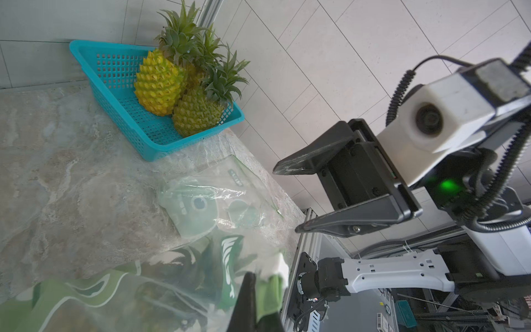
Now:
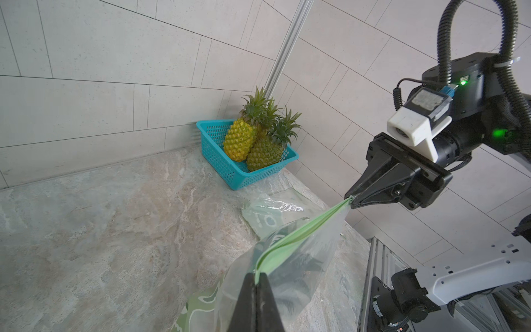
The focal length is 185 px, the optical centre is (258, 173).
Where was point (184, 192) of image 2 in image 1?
[52, 169]
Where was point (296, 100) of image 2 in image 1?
[249, 36]
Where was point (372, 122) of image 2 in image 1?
[332, 89]
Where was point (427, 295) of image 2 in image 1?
[346, 286]
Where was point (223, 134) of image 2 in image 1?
[133, 70]
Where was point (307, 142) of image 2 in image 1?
[257, 98]
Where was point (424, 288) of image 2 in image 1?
[346, 280]
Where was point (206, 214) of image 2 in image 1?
[95, 203]
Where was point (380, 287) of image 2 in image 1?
[306, 262]
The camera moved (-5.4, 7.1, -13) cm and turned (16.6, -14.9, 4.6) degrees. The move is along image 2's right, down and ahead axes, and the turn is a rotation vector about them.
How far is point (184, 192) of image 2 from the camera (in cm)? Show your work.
Match in image 1: (52, 169)
Lens distortion: small
With the camera's turn undone = (52, 169) rotated by (-16.6, 14.9, -4.6) degrees = (133, 231)
Parallax in x = 133 - 184 = -51 px
Pixels from centre = 133 - 258 = -125 px
Depth = (focal length * move right - pixels from centre * move ahead) / parallax = (185 * (-5.4) - (-125) * (-13)) / (-51) = (-999 - 1625) / (-51) = -2624 / (-51) = 51.5 cm
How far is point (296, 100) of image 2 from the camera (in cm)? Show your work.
Match in image 1: (249, 36)
Lens distortion: small, but non-square pixels can throw off triangulation
Depth ~ 79.3 cm
